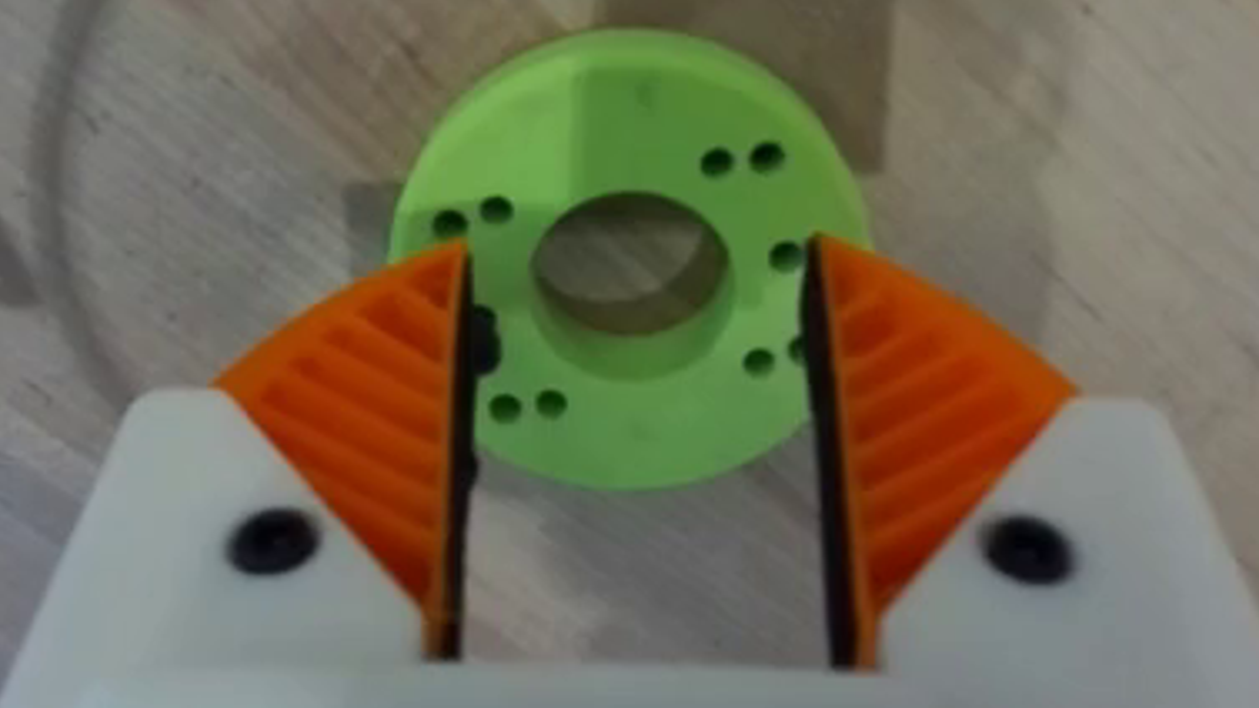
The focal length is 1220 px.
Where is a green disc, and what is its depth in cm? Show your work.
Location: (626, 115)
Edge pixels: (545, 49), (737, 464)
Apparent size = √((737 − 545)² + (464 − 49)²) = 457 px
True size ≈ 8.1 cm
Distance from the camera = focal length × true size / apparent size = 1220 × 8.1 / 457 = 21.6 cm
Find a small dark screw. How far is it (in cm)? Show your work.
Location: (278, 536)
Edge pixels: (232, 541), (318, 541)
Apparent size = 318 − 232 = 86 px
True size ≈ 1.0 cm
Distance from the camera = focal length × true size / apparent size = 1220 × 1.0 / 86 = 14.2 cm
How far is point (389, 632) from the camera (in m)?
0.135
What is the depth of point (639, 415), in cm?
21.6
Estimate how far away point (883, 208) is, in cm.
23.7
